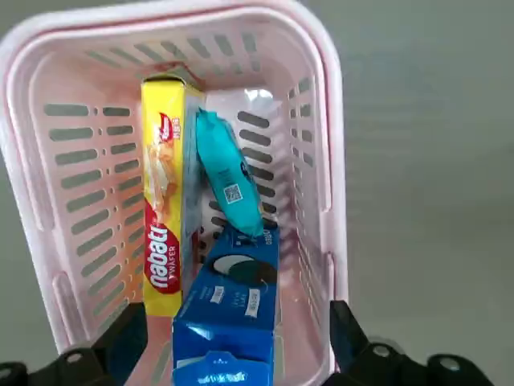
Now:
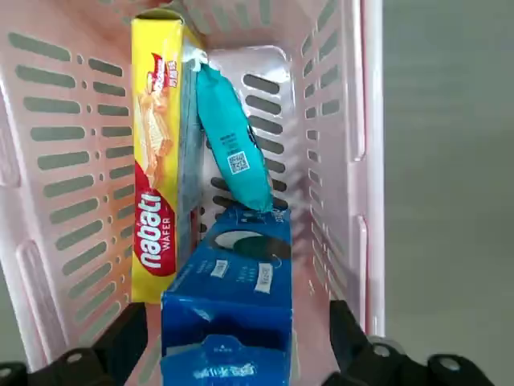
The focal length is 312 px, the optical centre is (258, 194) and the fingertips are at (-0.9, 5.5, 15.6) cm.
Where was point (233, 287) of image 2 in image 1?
[228, 312]
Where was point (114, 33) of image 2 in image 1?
[124, 83]
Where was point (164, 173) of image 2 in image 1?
[170, 210]
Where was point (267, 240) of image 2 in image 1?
[257, 264]
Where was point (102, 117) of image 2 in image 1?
[114, 156]
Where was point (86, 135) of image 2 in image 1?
[102, 175]
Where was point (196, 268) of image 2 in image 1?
[198, 294]
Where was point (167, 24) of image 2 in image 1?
[171, 88]
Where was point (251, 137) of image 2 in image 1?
[244, 171]
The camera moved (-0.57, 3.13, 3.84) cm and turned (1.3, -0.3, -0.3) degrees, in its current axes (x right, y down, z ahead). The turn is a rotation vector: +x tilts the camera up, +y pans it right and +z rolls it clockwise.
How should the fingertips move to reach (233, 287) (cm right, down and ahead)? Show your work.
In image 1: (228, 312)
Lens distortion: small
With the camera's turn undone = (228, 312) rotated by (-1.3, 0.3, 0.3) degrees = (229, 320)
Shift in y = 320 - 287 = 33 px
Pixels from centre = 320 - 194 = 126 px
Depth = (focal length × move down - pixels from centre × move ahead) / shift = (312 × 3.13 - 126 × 3.84) / 33 = (976.56 - 483.84) / 33 = 492.72 / 33 = 14.9 cm
Right of the camera = (x - centre x) × depth / focal length = (233 - 258) × 14.9 / 312 = -1.2 cm
Down from the camera = (y - centre y) × depth / focal length = (287 - 194) × 14.9 / 312 = 4.4 cm
Offset = (right, down, depth) - fingertips = (-1.2, 4.4, 14.9) - (-0.9, 5.5, 15.6) = (-0.3, -1.1, -0.7) cm
If I closed now, would that point be between the fingertips? maybe
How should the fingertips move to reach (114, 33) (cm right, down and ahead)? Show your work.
In image 1: (124, 83)
Lens distortion: small
With the camera's turn undone = (124, 83) rotated by (-1.3, 0.3, 0.3) degrees = (128, 90)
Shift in y = 90 - 33 = 57 px
Pixels from centre = 90 - 194 = -104 px
Depth = (focal length × move down - pixels from centre × move ahead) / shift = (312 × 3.13 - (-104) × 3.84) / 57 = (976.56 - (-399.36)) / 57 = 1375.92 / 57 = 24.1 cm
Right of the camera ≈ -11.3 cm
Down from the camera ≈ -12.5 cm
Offset = (right, down, depth) - fingertips = (-11.3, -12.5, 24.1) - (-0.9, 5.5, 15.6) = (-10.4, -18.0, 8.5) cm
If I closed now, would that point be between the fingertips? no
